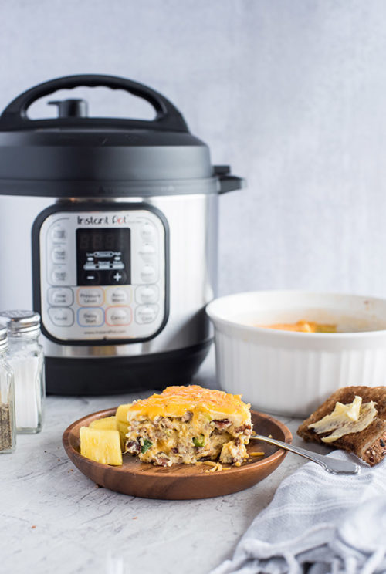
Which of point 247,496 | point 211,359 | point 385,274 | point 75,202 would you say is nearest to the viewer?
point 247,496

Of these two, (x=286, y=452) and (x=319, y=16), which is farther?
(x=319, y=16)

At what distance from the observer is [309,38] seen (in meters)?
1.40

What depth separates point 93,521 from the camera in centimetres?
67

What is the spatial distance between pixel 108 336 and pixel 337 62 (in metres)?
0.81

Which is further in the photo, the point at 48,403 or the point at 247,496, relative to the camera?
the point at 48,403

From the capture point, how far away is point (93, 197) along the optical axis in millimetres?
940

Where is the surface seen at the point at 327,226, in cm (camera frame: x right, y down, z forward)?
(29, -13, 149)

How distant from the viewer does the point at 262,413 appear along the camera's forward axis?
92cm

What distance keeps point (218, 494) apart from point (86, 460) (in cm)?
14

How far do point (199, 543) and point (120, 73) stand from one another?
999 mm

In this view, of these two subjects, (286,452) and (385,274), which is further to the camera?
(385,274)

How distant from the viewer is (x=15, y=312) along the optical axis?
2.92ft

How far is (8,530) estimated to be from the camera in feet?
2.15

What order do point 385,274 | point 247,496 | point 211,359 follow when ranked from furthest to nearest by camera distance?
point 385,274, point 211,359, point 247,496

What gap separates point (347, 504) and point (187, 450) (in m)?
0.19

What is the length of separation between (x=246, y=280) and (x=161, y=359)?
0.54 meters

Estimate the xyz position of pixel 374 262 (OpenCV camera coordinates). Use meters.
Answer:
(0.40, -0.05, 1.51)

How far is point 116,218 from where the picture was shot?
0.95 meters

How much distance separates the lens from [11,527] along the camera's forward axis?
2.17 feet

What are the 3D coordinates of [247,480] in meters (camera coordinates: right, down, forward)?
(0.06, 0.20, 0.72)

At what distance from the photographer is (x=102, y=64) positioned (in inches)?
53.5

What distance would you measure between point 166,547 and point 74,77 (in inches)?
27.7
